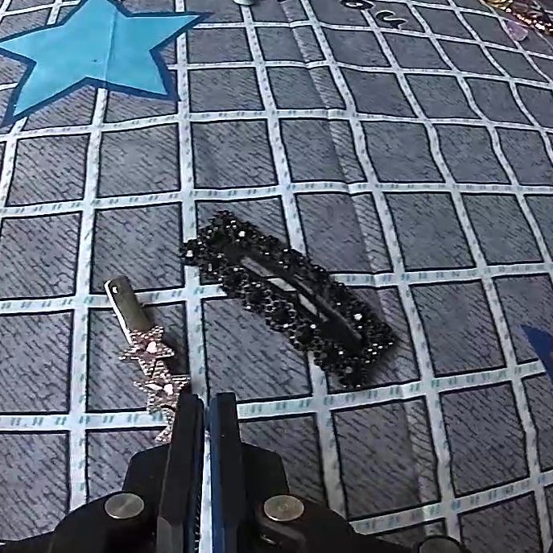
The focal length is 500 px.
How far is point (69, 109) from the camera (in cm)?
21.9
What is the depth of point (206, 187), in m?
0.195
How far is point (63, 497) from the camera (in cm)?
13.8
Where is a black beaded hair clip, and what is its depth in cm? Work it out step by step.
Pixel: (289, 305)
Opposite edges: (201, 228), (378, 361)
Size in the image = sqrt((378 - 201)^2 + (361 - 228)^2) = 221 px
True size: about 7.9 cm
Depth = focal length * true size / size in the image = 500 * 7.9 / 221 = 17.9 cm
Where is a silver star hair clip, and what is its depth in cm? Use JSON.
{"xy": [145, 353], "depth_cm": 15.2}
